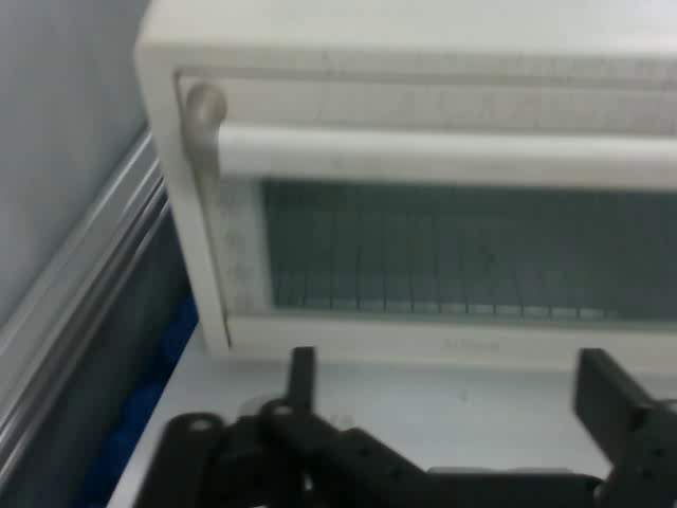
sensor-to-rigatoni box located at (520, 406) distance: Rigatoni box not found.
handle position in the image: (423, 153)
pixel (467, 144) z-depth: 328 mm.
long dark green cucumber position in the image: No long dark green cucumber in view.
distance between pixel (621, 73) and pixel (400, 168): 120 mm.
